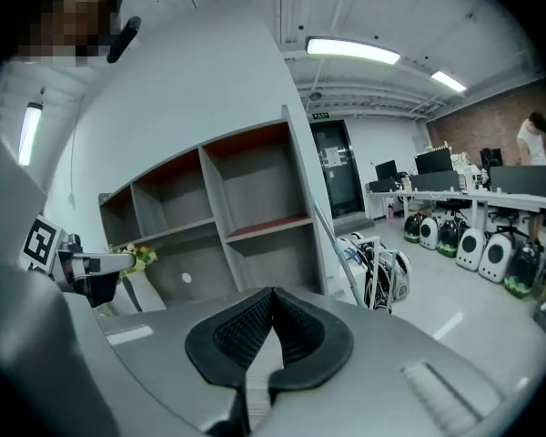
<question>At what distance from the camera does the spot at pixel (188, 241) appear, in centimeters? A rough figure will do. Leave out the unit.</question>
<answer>49</answer>
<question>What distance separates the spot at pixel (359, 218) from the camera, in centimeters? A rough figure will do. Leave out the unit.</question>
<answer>306</answer>
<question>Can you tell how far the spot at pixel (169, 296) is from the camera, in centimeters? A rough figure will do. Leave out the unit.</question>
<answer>54</answer>
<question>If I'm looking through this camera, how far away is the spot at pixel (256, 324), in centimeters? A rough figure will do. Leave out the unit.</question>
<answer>8</answer>
